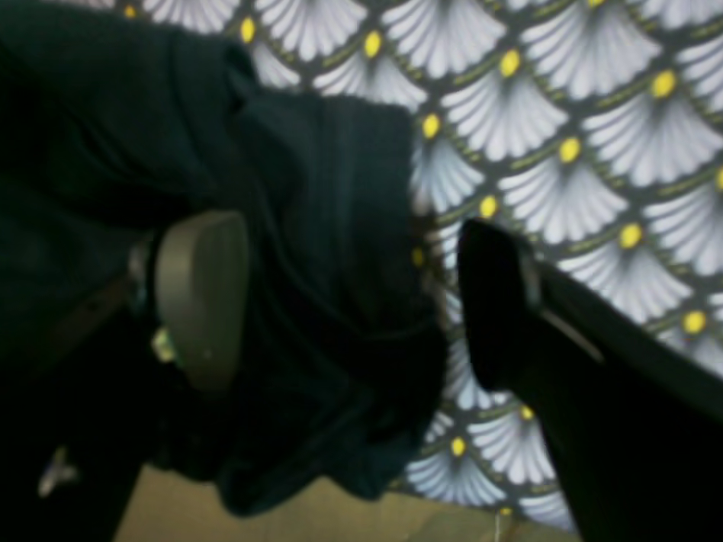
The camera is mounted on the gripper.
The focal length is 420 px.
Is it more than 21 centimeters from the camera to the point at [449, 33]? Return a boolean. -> False
